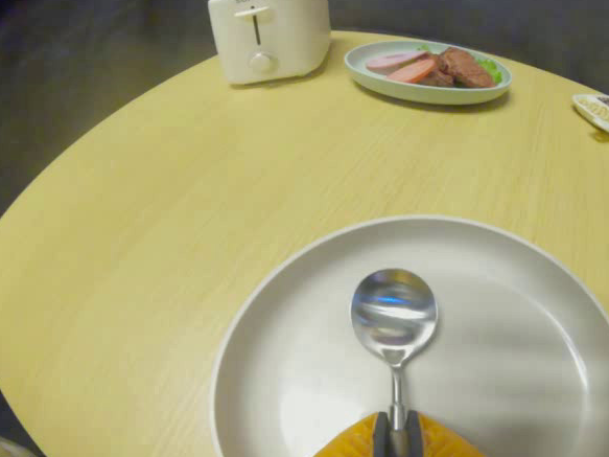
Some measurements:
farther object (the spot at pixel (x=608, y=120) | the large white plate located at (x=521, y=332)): spot at pixel (x=608, y=120)
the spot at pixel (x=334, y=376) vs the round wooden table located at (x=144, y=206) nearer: spot at pixel (x=334, y=376)
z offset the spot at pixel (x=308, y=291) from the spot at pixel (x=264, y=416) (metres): 0.040
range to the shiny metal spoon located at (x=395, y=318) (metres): 0.162
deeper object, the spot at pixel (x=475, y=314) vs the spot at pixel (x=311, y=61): spot at pixel (x=311, y=61)
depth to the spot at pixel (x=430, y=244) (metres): 0.193
